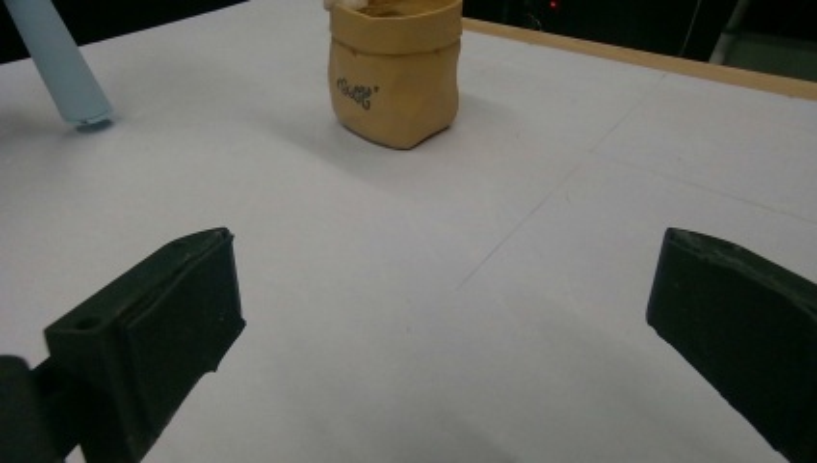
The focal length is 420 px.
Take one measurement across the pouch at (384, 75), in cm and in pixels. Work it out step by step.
Physical size ≈ 7.8 cm
Opposite edges: (328, 75), (455, 75)
Apparent size = 455 − 328 = 127 px
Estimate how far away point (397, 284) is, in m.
0.177
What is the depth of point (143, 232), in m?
0.211
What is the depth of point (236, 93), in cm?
33.6
